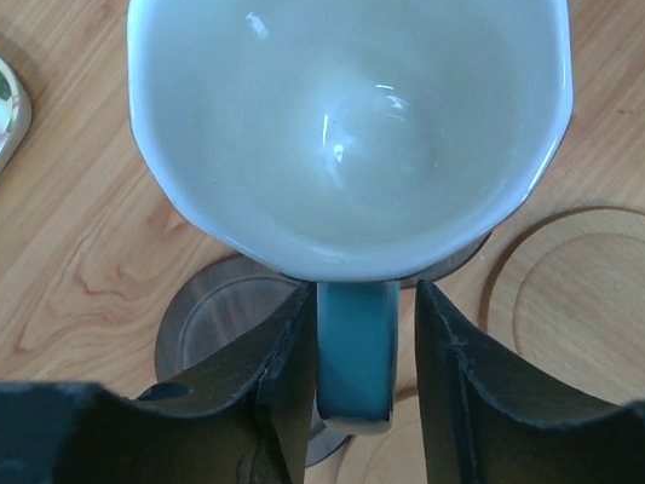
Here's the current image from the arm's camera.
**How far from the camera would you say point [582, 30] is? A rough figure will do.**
Maybe 8in.

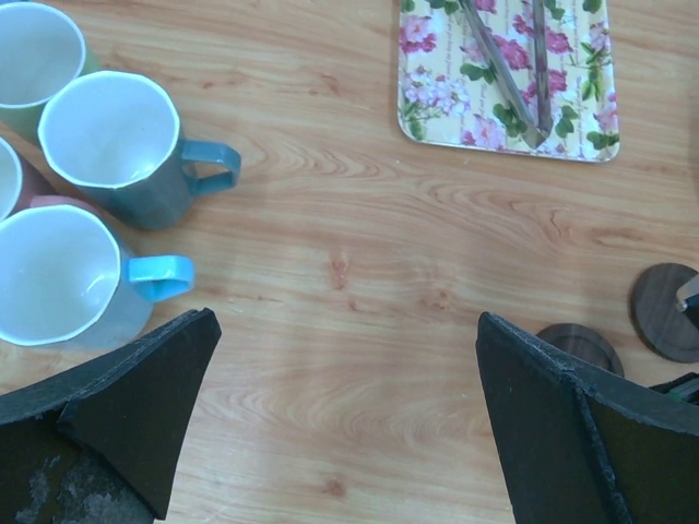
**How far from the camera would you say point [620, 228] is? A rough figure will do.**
Maybe 17in.

